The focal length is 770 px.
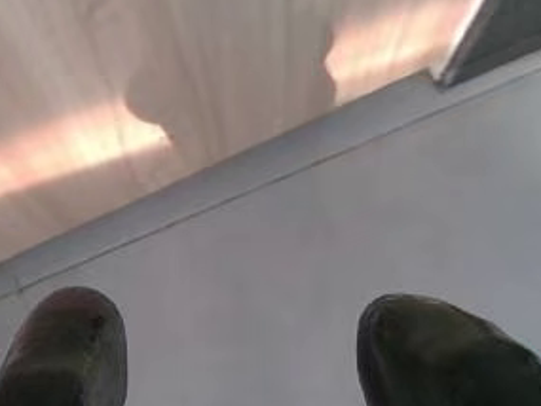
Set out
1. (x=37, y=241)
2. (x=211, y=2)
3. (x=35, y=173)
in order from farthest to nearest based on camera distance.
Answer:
(x=37, y=241) > (x=35, y=173) > (x=211, y=2)

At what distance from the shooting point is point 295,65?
52.4 cm

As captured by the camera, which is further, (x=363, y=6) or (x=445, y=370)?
(x=363, y=6)

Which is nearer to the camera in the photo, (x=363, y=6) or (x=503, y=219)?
(x=363, y=6)

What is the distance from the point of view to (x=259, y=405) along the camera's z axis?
61.6cm

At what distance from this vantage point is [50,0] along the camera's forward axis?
13.13 inches

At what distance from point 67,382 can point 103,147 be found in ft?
1.444

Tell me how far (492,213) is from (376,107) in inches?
5.17

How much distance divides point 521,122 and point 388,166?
11.9cm

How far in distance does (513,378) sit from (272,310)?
0.569 m

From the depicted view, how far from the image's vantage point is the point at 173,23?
0.401 metres

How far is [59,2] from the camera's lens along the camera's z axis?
1.109ft

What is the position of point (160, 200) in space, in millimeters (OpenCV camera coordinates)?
(-96, -3, 660)

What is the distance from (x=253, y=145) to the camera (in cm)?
63.3

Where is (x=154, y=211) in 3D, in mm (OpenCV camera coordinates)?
(-100, 7, 656)

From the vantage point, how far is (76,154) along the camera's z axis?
486mm

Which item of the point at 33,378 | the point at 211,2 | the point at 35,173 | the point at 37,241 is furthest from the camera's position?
the point at 37,241

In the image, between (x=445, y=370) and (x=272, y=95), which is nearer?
(x=445, y=370)

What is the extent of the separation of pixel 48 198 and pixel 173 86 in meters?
0.134

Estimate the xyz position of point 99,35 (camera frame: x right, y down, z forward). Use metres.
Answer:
(-0.084, -0.082, 0.377)

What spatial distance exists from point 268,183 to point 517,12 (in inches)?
8.86

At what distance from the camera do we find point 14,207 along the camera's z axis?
20.40 inches

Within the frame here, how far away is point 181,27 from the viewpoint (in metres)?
0.408
